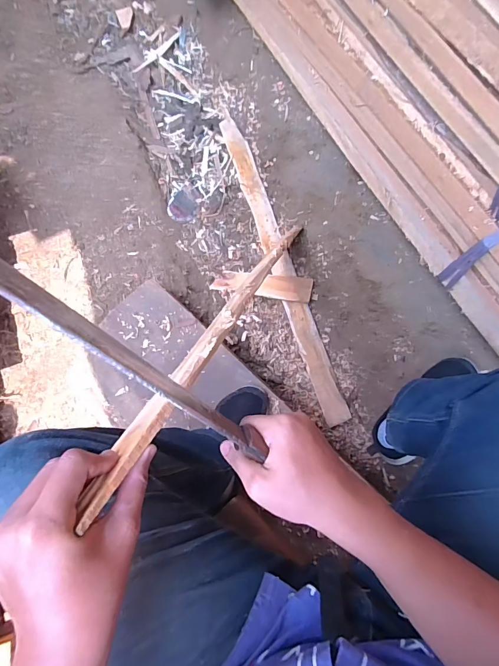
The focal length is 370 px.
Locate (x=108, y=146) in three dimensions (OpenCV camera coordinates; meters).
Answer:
(-0.386, -0.511, 1.030)

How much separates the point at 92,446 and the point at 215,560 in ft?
0.565

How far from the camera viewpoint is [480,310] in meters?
0.679

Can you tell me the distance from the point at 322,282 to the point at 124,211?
1.806 feet

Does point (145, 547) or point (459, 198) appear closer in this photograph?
point (145, 547)

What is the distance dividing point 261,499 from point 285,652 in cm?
17.2

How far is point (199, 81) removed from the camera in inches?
42.72

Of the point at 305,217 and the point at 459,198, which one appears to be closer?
the point at 459,198

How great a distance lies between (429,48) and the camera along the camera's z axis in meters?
0.615

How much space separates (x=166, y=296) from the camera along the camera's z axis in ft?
2.669

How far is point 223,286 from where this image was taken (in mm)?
956

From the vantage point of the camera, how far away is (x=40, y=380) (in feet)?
2.976

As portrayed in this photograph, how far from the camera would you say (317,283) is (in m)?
0.939

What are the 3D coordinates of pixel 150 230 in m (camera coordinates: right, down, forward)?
(-0.260, -0.269, 0.985)

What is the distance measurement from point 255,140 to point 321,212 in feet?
0.953

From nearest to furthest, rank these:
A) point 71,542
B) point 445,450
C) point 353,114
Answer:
point 71,542, point 445,450, point 353,114

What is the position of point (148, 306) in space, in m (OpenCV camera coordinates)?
(-0.219, -0.057, 0.816)

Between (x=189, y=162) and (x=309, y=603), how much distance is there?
1.016 meters

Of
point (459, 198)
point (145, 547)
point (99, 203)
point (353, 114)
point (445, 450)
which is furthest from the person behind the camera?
point (99, 203)

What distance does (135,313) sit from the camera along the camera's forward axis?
0.818 m

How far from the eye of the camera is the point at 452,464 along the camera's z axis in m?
0.416

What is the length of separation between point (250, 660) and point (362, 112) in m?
0.854

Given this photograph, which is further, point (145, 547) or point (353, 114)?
point (353, 114)
